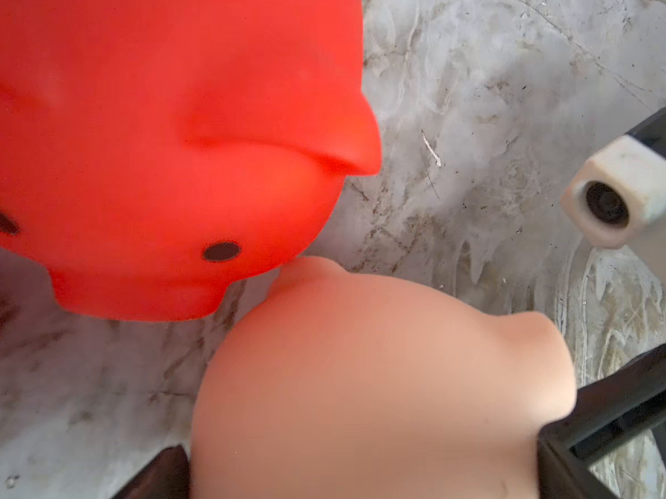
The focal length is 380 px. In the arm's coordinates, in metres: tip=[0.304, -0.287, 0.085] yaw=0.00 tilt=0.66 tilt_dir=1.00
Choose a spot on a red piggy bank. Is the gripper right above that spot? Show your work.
Red piggy bank: pixel (111, 57)
Going straight down, the gripper lands at: (366, 464)
Error right in the picture ~ -0.053 m
Error up in the picture ~ 0.076 m
Picture right, in the arm's axes = (cos(yaw), sin(yaw)) = (cos(0.00), sin(0.00)) = (1.000, 0.000)
Picture up, in the arm's axes = (-sin(yaw), cos(yaw)) = (0.000, 1.000)
Move = error right * picture right + error up * picture up = -0.053 * (1.000, 0.000) + 0.076 * (0.000, 1.000) = (-0.053, 0.076) m
Goal = tip + move = (0.304, -0.287) + (-0.053, 0.076) = (0.251, -0.211) m
Distance to move = sqrt((-0.053)**2 + 0.076**2) = 0.093 m
Lined up (within 0.02 m)? 0.093 >= 0.02, so no
